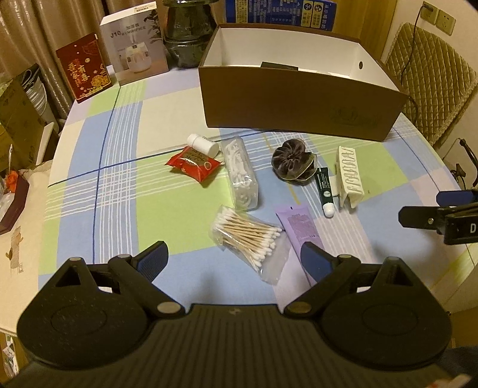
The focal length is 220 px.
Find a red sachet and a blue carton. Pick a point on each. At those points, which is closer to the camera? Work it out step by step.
Red sachet: pixel (196, 164), depth ~ 30.0 cm
Blue carton: pixel (317, 15), depth ~ 39.7 cm
Depths: 30.0 < 39.7
Answer: red sachet
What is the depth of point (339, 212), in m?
0.281
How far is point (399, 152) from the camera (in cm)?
34.2
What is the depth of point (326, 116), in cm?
32.7
